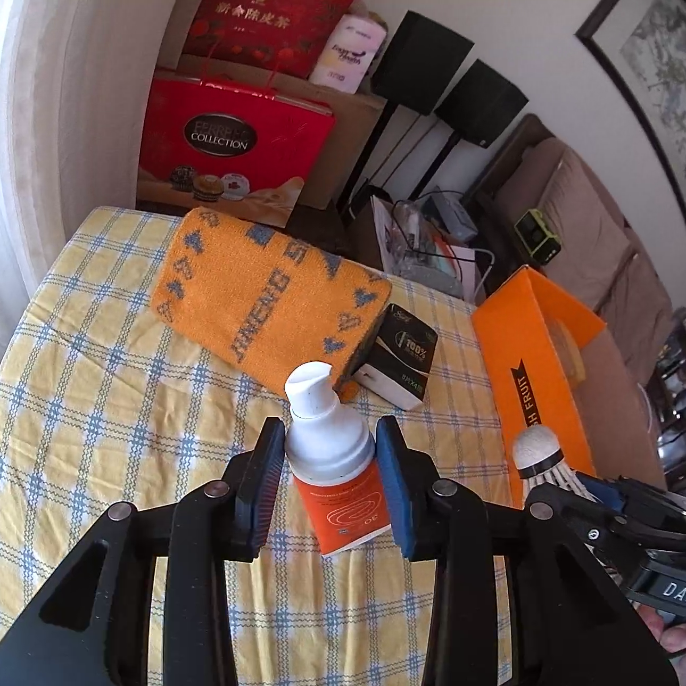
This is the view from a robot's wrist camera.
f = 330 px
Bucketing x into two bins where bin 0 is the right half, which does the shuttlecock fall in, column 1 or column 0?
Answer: column 0
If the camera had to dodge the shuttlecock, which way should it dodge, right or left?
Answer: left
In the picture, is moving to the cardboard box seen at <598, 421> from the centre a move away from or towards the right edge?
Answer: towards
